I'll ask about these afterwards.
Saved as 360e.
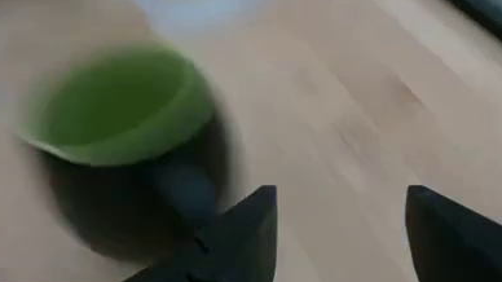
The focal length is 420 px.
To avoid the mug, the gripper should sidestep right.
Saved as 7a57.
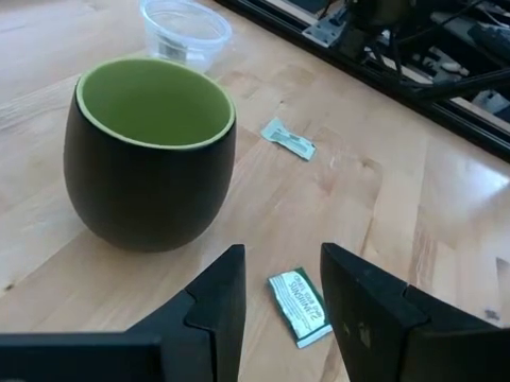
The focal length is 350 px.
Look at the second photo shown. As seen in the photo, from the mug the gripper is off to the right.
